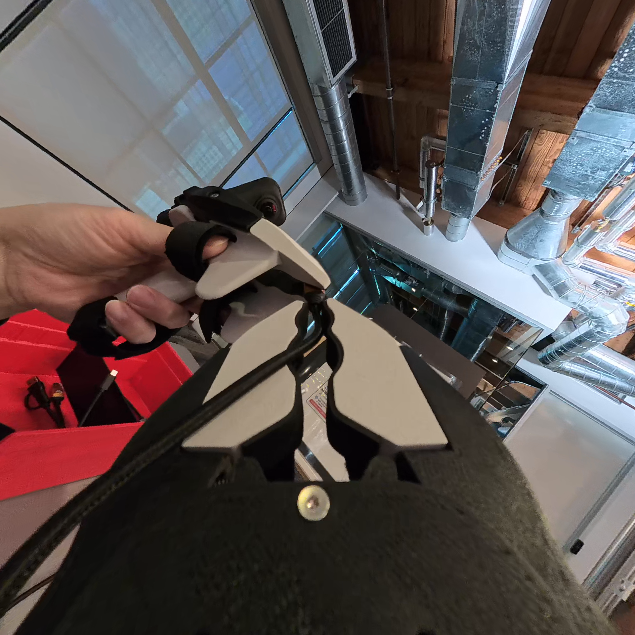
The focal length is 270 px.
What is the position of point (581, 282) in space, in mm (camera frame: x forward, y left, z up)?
(2406, -2385, 318)

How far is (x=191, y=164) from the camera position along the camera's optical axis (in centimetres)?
266.3

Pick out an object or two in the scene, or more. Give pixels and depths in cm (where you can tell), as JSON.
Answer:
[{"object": "red bin", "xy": [51, 446], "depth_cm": 24.9}, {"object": "black braided usb-c cable", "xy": [240, 388]}]

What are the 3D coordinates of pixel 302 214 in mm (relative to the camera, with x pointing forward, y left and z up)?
(3685, 208, 1430)

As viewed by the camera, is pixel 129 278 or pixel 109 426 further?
pixel 109 426

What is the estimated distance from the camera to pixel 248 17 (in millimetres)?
2314

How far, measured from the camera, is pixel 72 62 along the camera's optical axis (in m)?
1.809

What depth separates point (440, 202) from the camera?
10.380ft

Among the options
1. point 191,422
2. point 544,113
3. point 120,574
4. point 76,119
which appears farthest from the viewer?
point 76,119

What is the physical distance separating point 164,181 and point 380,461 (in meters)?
3.230

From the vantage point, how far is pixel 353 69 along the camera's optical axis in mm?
2648

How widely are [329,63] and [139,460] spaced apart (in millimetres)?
2833

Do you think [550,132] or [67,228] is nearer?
[67,228]

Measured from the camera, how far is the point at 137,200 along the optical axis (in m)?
2.509

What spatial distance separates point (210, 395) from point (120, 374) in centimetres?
55.0

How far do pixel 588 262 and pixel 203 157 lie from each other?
356.3cm

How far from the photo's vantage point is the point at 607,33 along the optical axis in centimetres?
155.3

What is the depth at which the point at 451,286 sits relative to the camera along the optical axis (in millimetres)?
3613
